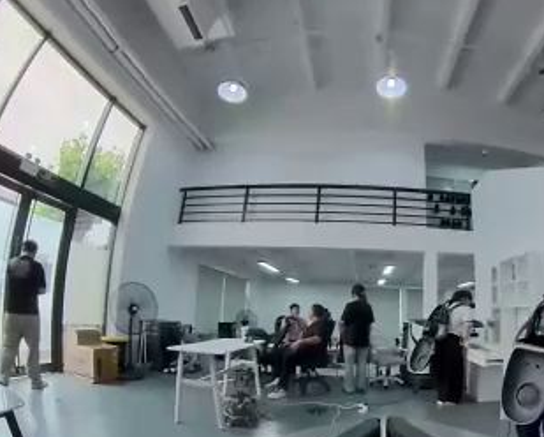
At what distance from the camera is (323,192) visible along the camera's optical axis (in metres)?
6.287

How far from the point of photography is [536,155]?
4.811 m

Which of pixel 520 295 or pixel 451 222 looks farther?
pixel 451 222

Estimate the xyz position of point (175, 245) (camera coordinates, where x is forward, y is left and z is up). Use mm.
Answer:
(7057, 2417, -608)

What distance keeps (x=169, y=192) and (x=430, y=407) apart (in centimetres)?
719.1

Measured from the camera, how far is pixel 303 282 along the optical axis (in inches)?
366.37

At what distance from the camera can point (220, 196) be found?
23.509 ft

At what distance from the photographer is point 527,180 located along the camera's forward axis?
280.2cm

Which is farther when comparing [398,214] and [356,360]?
[398,214]

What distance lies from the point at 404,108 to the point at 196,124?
5.352 meters

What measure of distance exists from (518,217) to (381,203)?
3.084 meters

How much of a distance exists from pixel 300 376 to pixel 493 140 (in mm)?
7213

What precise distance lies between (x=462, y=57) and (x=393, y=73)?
1699 millimetres

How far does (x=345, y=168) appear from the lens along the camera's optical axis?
635.0cm

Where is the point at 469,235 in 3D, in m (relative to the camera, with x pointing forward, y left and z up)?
(4.699, -4.131, -0.170)

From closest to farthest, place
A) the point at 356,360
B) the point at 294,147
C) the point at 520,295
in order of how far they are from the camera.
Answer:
the point at 520,295 < the point at 356,360 < the point at 294,147

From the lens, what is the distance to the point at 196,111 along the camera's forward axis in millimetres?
7517

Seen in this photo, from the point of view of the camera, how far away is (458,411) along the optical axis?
7.180 feet

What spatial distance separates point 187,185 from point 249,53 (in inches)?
139.70

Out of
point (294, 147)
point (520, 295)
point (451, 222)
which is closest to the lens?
point (520, 295)

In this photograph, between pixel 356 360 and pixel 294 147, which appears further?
pixel 294 147

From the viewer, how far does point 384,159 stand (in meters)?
6.147

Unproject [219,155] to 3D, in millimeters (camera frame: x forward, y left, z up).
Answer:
(7686, 1418, 1651)
